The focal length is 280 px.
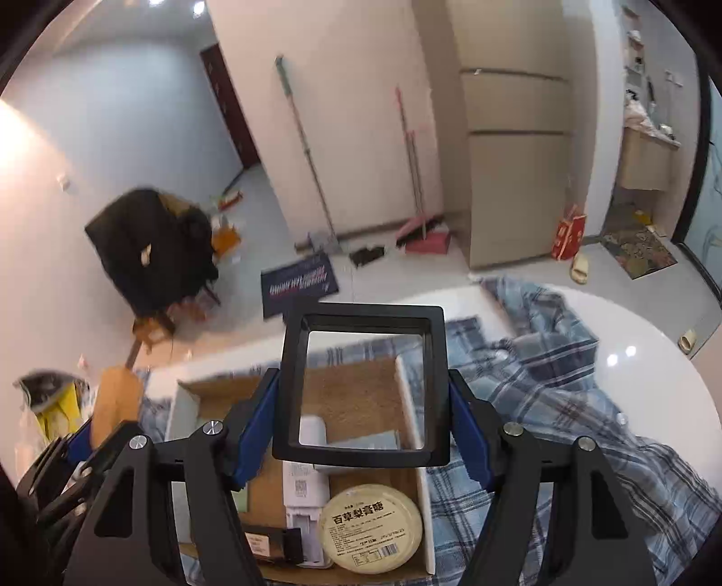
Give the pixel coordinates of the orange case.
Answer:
(118,397)

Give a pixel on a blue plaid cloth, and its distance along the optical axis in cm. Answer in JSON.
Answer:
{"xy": [542, 406], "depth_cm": 17.5}

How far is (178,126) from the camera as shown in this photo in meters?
2.088

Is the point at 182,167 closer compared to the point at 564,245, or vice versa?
the point at 564,245

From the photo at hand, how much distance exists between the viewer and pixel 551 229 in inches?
44.75

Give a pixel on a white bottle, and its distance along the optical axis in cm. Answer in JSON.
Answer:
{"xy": [305, 487], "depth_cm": 18.6}

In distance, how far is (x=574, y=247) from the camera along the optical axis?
117.6 cm

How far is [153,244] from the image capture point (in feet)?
3.356

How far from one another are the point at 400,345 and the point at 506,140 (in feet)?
3.314

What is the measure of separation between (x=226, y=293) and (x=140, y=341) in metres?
0.798

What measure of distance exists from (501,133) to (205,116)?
3.601m

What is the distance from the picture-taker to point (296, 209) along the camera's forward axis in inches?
60.40

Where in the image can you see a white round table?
(654, 352)

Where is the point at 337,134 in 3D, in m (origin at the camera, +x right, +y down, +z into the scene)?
(-0.111, -0.846, 1.222)

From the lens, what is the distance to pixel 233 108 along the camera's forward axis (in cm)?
294.9

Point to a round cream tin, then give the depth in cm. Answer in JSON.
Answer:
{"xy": [371, 528], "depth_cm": 13.5}

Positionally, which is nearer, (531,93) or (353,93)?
(531,93)

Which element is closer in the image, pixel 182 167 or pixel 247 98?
pixel 247 98

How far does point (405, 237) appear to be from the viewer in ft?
4.822

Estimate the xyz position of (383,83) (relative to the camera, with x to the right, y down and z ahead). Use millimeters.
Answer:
(116, -1054, 1034)

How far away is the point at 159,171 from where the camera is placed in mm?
1865

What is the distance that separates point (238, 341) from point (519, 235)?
1519mm
